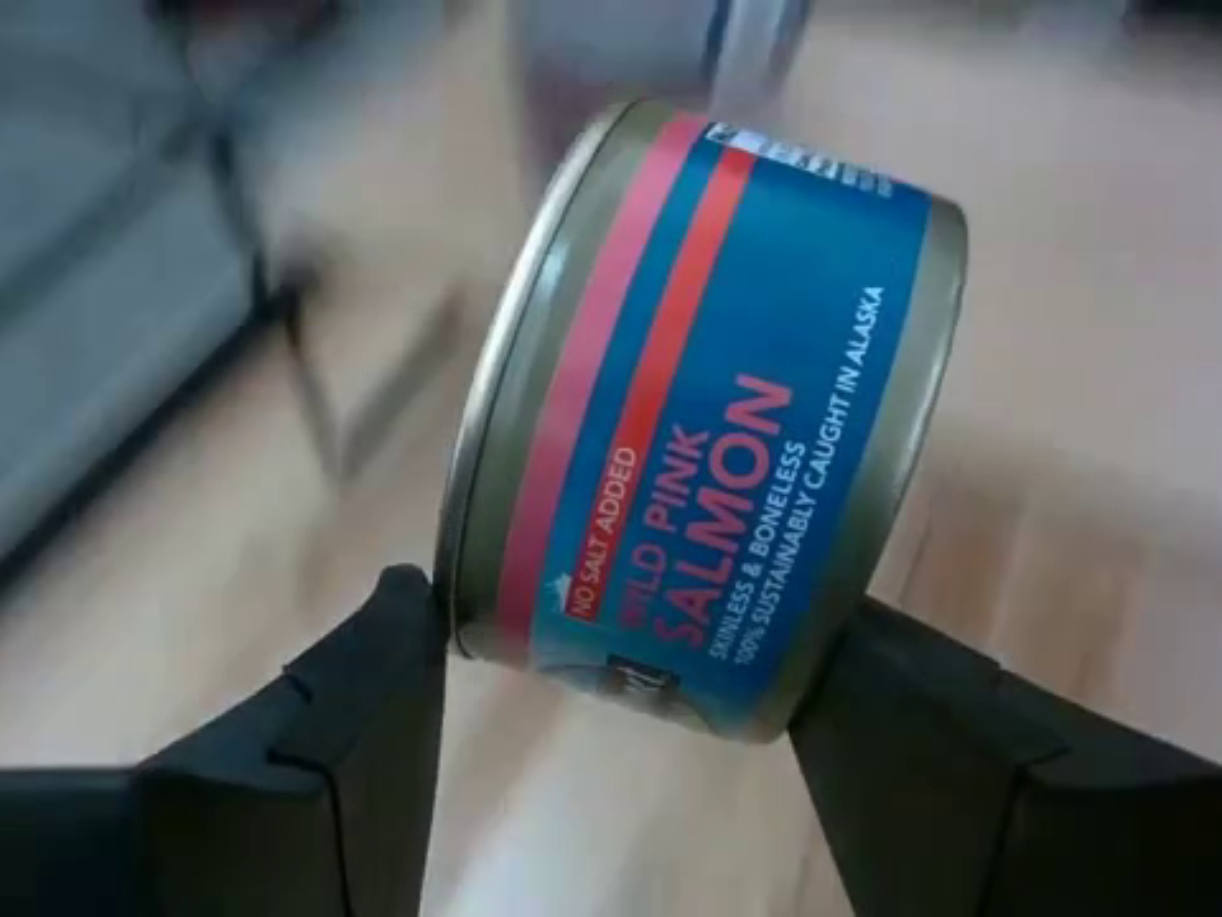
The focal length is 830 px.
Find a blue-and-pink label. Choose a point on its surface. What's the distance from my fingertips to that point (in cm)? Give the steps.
Where the fingertips would meet: at (608, 611), depth ~ 11.0 cm
Blue-and-pink label: at (737, 327), depth ~ 8.2 cm
Forward = object depth - fingertip depth = 8.2 - 11.0 = -2.8 cm
Right of the fingertips ~ 1.0 cm
Down from the fingertips ~ -3.3 cm
Distance = sqrt(forward**2 + right**2 + down**2) = sqrt((-2.8)**2 + 1.0**2 + (-3.3)**2) = 4.4 cm
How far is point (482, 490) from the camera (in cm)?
8.8
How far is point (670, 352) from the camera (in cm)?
8.2
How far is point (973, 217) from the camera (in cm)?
48.3
